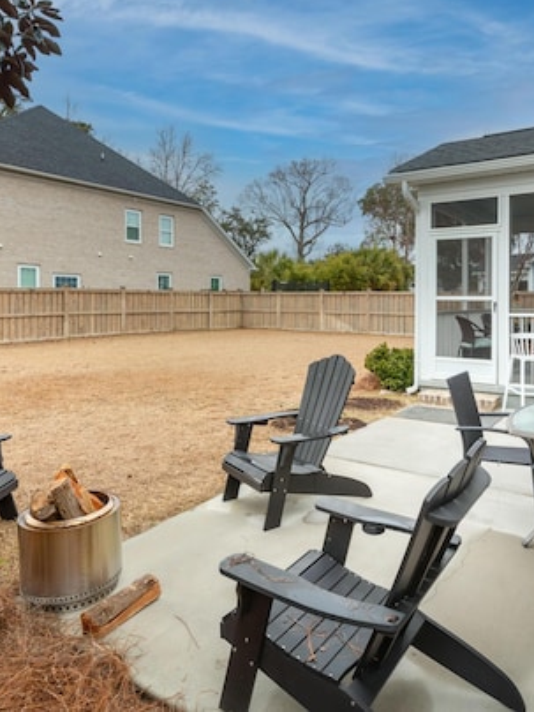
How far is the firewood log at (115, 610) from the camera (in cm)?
246.9
